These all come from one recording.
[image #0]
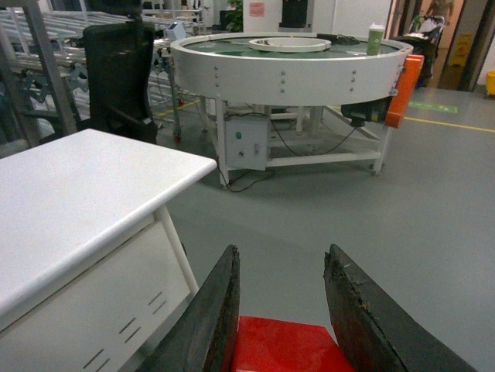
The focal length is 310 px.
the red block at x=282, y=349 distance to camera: 0.076 meters.
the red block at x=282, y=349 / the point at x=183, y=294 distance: 0.898 meters.
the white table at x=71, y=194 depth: 0.633 meters.
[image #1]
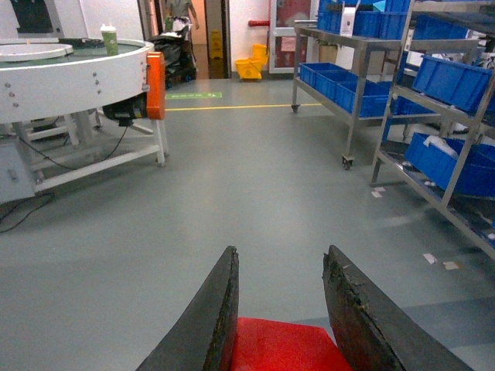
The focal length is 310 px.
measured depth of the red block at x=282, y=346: 0.081 meters.
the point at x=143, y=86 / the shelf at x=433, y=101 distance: 1.666 meters.
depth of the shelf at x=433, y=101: 1.543 meters.
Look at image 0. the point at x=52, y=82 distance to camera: 1.138 meters.
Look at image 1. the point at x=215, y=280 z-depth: 0.079 meters.
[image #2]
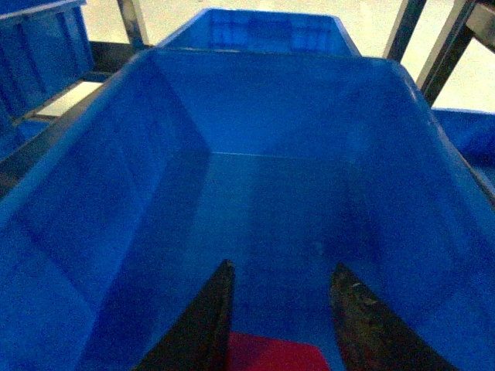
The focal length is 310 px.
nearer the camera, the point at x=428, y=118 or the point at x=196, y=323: The point at x=196, y=323.
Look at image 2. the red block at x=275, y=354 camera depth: 0.076 meters.
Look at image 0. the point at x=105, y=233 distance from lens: 0.521 meters.
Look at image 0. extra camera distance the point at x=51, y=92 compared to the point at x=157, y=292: 0.332 meters.
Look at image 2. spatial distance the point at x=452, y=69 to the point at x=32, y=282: 0.883 meters.
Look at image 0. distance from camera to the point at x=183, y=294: 0.912 meters.
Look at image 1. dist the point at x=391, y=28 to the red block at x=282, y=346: 2.538 meters.
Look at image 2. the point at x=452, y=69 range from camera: 0.727 meters.
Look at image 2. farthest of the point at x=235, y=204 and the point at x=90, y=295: The point at x=235, y=204.
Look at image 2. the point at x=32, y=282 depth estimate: 0.211 meters.
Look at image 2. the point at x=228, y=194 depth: 0.443 meters.
